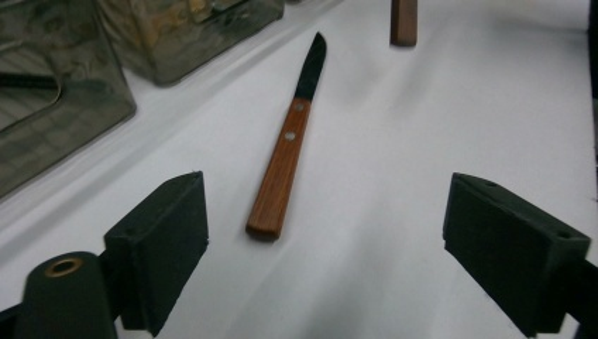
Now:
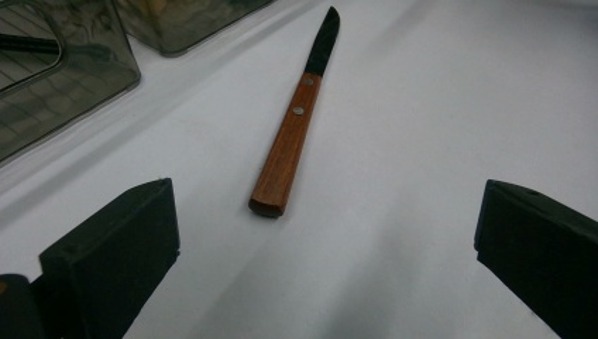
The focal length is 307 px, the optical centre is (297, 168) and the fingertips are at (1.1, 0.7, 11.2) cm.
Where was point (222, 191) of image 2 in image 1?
[219, 218]
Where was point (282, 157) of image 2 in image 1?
[276, 182]
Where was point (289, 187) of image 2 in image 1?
[284, 211]
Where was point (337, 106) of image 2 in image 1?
[327, 130]
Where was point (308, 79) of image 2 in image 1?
[298, 104]
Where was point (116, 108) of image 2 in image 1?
[113, 139]
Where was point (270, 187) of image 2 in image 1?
[265, 212]
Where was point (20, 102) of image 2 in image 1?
[21, 139]
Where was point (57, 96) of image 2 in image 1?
[55, 131]
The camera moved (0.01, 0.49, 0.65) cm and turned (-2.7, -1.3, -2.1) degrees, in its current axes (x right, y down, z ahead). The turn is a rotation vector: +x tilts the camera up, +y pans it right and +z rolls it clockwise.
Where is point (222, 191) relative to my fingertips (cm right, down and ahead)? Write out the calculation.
In image 1: (219, 218)
Lens distortion: small
Corrected for the turn = (219, 218) rotated by (2.7, 1.3, 2.1) degrees = (225, 200)
Parallax in y = 200 − 191 = 9 px, too small to triangulate
Depth by eye ≈ 14.4 cm
Right of the camera = (x − centre x) × depth / focal length = (222 − 297) × 14.4 / 307 = -3.5 cm
Down from the camera = (y − centre y) × depth / focal length = (191 − 168) × 14.4 / 307 = 1.1 cm
Offset = (right, down, depth) − fingertips = (-3.5, 1.1, 14.4) − (1.1, 0.7, 11.2) = (-4.6, 0.4, 3.2) cm
Would the fingertips close on that exact spot? no
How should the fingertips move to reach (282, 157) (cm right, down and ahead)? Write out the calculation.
In image 1: (276, 182)
Lens distortion: small
Corrected for the turn = (276, 182) rotated by (2.7, 1.3, 2.1) degrees = (283, 167)
Parallax in y = 167 − 157 = 10 px
Pixels from centre = 167 − 168 = -1 px
Depth = (focal length × move down − pixels from centre × move ahead) / parallax = (307 × 0.49 − (-1) × 0.65) / 10 = (150.43 − (-0.65)) / 10 = 151.08 / 10 = 15.1 cm
Right of the camera = (x − centre x) × depth / focal length = (282 − 297) × 15.1 / 307 = -0.7 cm
Down from the camera = (y − centre y) × depth / focal length = (157 − 168) × 15.1 / 307 = -0.5 cm
Offset = (right, down, depth) − fingertips = (-0.7, -0.5, 15.1) − (1.1, 0.7, 11.2) = (-1.8, -1.2, 3.9) cm
Would the fingertips close on that exact spot? no
